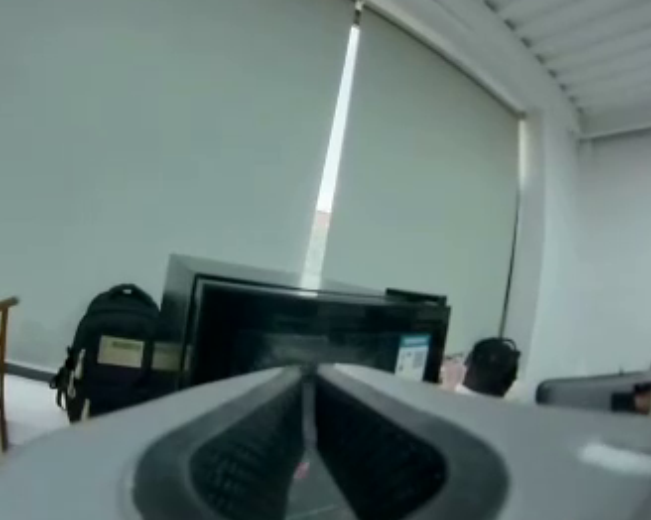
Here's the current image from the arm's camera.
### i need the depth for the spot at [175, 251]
Approx. 98.5 cm.

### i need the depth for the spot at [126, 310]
Approx. 79.6 cm.

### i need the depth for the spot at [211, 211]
Approx. 103.2 cm.

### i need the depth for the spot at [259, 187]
Approx. 111.5 cm.

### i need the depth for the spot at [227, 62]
Approx. 98.4 cm.

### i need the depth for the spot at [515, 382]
Approx. 189.2 cm.

